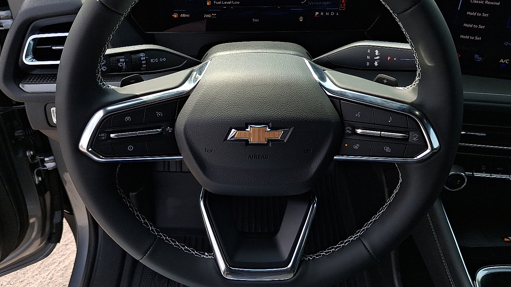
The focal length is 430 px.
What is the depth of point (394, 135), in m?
0.409
